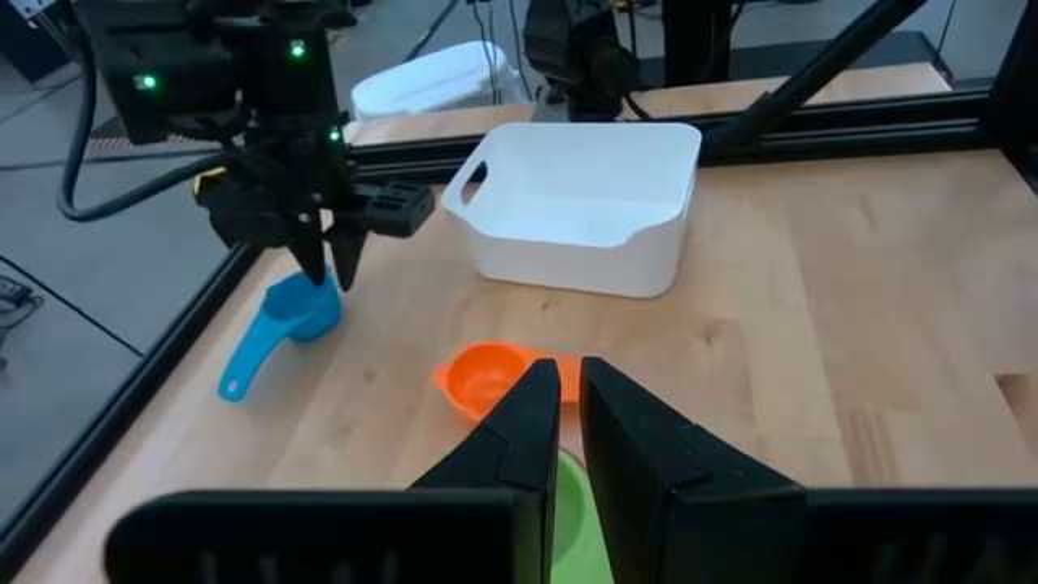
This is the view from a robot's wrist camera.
Operator: how far away is the basket from the camera in this shot
Robot: About 51.6 centimetres
Operator: Before the grasp: does the basket fit within a 25 centimetres grip aperture? Return a boolean.
Robot: True
